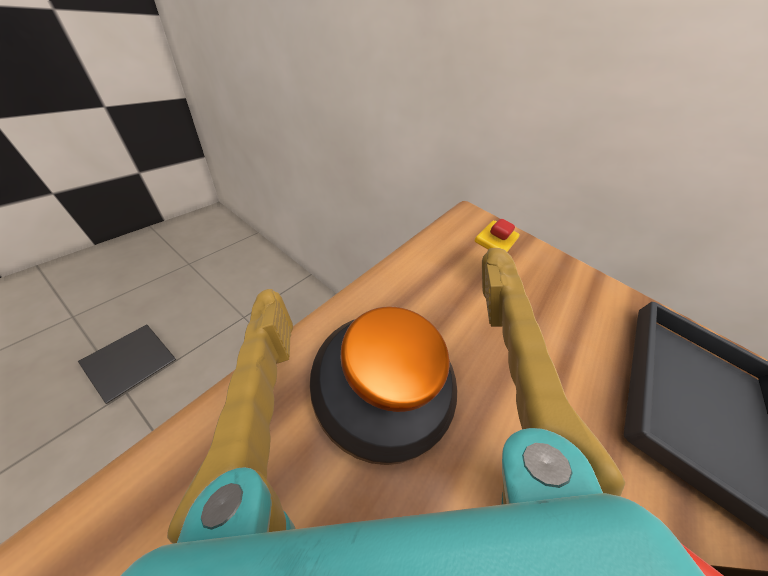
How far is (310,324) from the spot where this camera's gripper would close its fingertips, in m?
0.086

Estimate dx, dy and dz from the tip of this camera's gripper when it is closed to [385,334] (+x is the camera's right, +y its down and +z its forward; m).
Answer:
(0.002, 0.028, 0.000)

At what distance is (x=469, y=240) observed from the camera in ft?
1.136

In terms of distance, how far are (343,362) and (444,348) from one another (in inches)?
2.57

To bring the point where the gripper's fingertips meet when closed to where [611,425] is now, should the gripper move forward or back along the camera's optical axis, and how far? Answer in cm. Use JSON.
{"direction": "forward", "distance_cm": 3.9}

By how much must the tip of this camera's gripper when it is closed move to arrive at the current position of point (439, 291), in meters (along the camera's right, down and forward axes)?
(0.058, 0.002, 0.103)

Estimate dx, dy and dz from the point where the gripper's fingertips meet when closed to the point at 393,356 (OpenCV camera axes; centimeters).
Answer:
(0.7, 4.0, -0.9)

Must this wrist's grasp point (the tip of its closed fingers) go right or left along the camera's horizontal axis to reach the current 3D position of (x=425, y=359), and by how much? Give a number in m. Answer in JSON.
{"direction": "right", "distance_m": 0.027}

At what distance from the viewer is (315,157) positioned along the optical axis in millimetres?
857

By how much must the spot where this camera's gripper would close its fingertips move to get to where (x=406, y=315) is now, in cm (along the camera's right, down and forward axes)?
(1.7, 1.7, 1.3)

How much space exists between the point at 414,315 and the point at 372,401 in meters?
0.065

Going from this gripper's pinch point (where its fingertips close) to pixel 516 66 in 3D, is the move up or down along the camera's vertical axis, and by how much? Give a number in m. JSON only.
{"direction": "up", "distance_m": 0.364}

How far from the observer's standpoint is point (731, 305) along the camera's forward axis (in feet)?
1.438

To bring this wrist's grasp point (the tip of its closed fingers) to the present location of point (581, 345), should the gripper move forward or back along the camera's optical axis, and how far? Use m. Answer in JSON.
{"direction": "forward", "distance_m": 0.087}

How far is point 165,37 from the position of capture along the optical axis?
3.326 feet

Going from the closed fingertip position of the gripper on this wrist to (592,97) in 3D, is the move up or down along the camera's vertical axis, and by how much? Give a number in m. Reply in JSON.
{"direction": "up", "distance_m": 0.289}

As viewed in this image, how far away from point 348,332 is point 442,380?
0.211 ft

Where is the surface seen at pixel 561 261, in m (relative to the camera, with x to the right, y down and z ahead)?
(0.227, -0.034, 0.350)

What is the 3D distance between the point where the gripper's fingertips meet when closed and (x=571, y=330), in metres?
0.217

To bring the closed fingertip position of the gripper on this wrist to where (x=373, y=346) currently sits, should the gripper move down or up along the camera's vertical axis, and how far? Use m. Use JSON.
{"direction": "down", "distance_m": 0.035}
